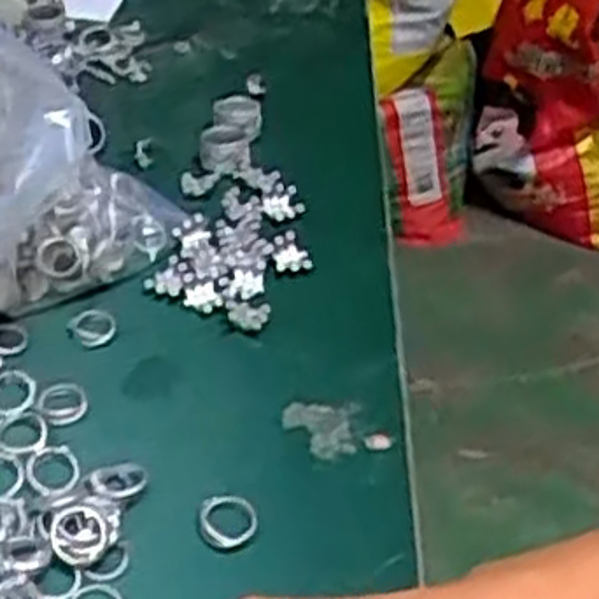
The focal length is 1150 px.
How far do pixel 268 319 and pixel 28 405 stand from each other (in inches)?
4.76

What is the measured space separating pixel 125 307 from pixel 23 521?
0.440 ft

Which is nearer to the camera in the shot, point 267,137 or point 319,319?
point 319,319

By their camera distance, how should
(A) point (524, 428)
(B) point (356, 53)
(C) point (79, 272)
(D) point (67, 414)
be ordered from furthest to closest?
(A) point (524, 428) → (B) point (356, 53) → (C) point (79, 272) → (D) point (67, 414)

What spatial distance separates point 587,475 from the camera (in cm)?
151.2

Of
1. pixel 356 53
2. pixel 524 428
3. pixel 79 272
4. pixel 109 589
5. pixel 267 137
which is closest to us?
pixel 109 589

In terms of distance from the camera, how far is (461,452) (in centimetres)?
150.5

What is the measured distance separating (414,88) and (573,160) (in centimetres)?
28.6

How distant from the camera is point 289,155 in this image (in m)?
0.647

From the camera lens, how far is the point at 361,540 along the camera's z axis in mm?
458

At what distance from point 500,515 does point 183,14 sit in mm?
855

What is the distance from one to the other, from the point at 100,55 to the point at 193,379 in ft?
0.975

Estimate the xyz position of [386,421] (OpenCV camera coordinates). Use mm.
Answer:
(36, 51, 503)

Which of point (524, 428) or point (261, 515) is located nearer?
point (261, 515)

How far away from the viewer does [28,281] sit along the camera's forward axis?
53.6cm

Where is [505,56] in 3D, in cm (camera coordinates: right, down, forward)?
(31.4, -37.2, 177.8)

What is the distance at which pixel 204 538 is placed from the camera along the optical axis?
1.471 ft

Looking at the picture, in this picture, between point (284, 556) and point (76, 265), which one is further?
point (76, 265)

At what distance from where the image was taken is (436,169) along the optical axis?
1.816 metres

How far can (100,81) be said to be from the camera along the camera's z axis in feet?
2.317

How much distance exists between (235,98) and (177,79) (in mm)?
67

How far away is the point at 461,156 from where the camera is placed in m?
1.840

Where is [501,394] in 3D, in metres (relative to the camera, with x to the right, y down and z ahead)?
(0.271, 0.127, 1.614)
